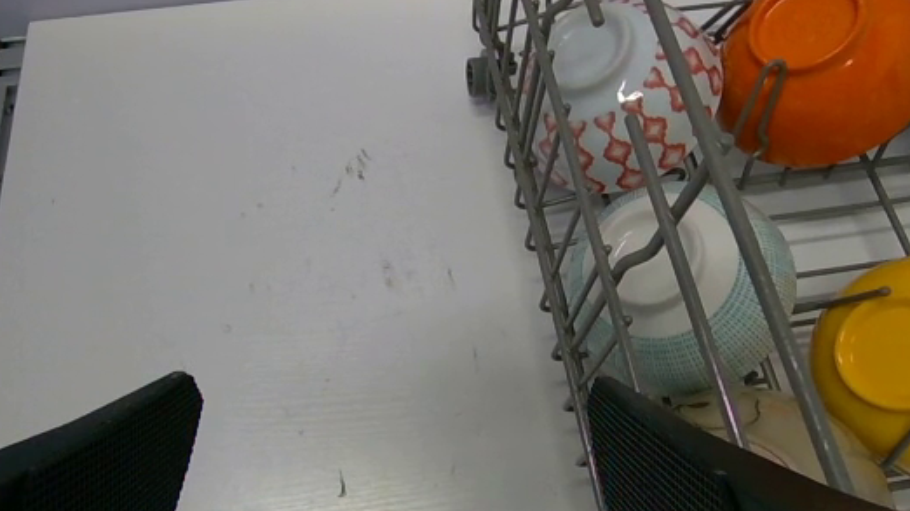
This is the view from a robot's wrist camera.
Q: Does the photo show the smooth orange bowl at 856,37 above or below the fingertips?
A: In the photo, the smooth orange bowl at 856,37 is above the fingertips.
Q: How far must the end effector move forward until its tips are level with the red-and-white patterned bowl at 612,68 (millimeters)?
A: Ignoring sideways offset, the red-and-white patterned bowl at 612,68 is ahead of the fingertips along the tool axis by 231 mm.
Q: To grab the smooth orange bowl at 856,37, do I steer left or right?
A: To center on the smooth orange bowl at 856,37, the arm must translate right.
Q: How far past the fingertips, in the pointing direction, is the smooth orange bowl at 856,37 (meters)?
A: Along the tool axis, the smooth orange bowl at 856,37 sits beyond the tool tip by 0.243 m.
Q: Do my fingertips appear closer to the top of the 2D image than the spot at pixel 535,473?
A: Yes.
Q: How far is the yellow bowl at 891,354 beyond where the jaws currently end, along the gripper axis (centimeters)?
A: The axial distance from the jaws to the yellow bowl at 891,354 is 9.5 cm.
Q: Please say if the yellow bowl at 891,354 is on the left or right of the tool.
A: In the photo, the yellow bowl at 891,354 is found to the right of the gripper.
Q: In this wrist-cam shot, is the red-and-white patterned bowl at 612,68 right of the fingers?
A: yes
